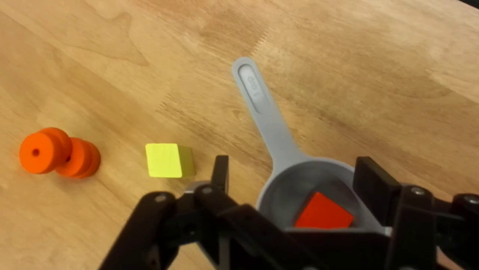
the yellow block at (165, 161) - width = 2.8 centimeters
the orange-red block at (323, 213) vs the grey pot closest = the orange-red block
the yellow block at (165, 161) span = 4.1 centimeters
